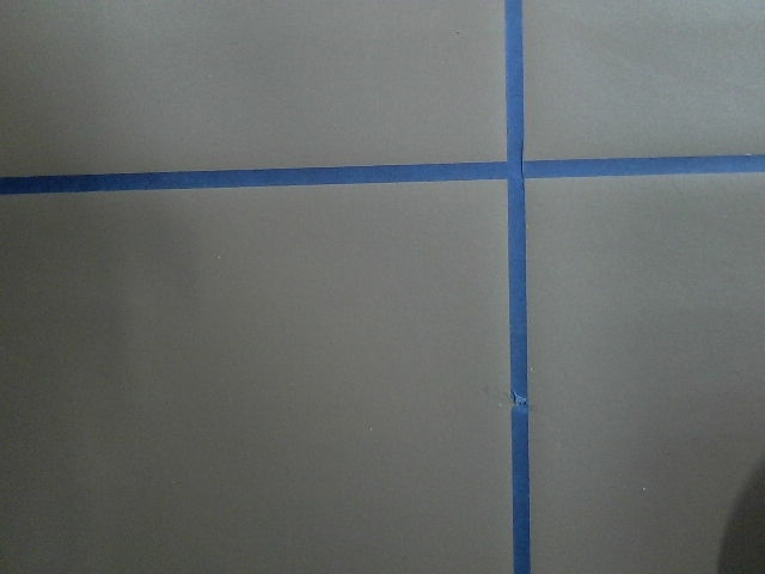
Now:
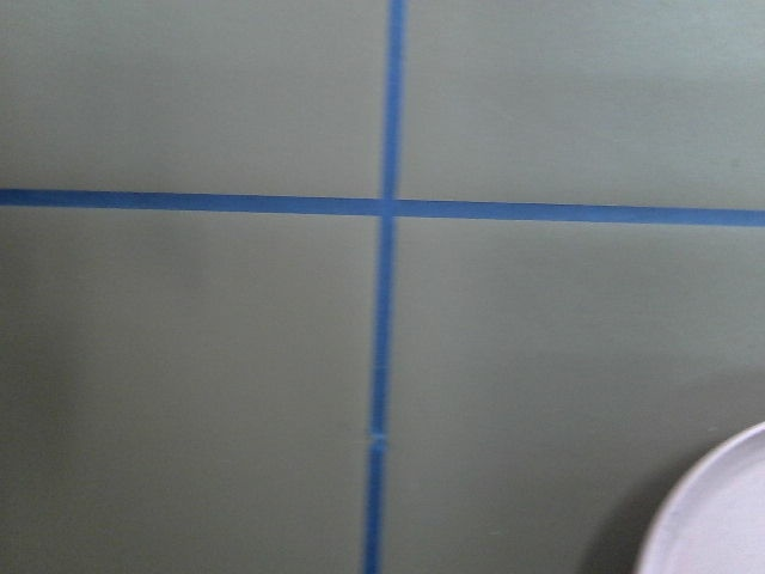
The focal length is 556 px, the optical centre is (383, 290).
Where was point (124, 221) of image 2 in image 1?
[255, 203]
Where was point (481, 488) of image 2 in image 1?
[625, 445]
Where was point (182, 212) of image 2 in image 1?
[310, 190]
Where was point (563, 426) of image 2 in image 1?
[706, 379]
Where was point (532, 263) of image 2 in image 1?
[667, 216]
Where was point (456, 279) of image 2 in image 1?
[589, 237]
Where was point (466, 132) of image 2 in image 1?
[592, 85]
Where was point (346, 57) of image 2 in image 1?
[463, 19]
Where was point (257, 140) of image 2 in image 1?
[379, 111]
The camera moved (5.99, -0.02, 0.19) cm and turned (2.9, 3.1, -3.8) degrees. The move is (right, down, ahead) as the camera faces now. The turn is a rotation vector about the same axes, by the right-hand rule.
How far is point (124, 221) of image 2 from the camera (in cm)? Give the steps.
Same point in image 1: (255, 203)
Lens distortion: small
Without the rotation = (255, 203) rotated by (-2.9, -3.1, 3.8) degrees = (229, 221)
Parallax in x = 229 - 124 = 105 px
Pixels from centre = 229 - 383 = -154 px
Depth = (focal length * move right - pixels from centre * move ahead) / parallax = (556 * 5.99 - (-154) * 0.19) / 105 = (3330.44 - (-29.26)) / 105 = 3359.7 / 105 = 32.0 cm
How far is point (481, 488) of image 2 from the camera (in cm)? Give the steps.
Same point in image 1: (625, 445)
Lens distortion: small
Without the rotation = (625, 445) rotated by (-2.9, -3.1, 3.8) degrees = (582, 487)
Parallax in x = 582 - 481 = 101 px
Pixels from centre = 582 - 383 = 199 px
Depth = (focal length * move right - pixels from centre * move ahead) / parallax = (556 * 5.99 - 199 * 0.19) / 101 = (3330.44 - 37.81) / 101 = 3292.63 / 101 = 32.6 cm
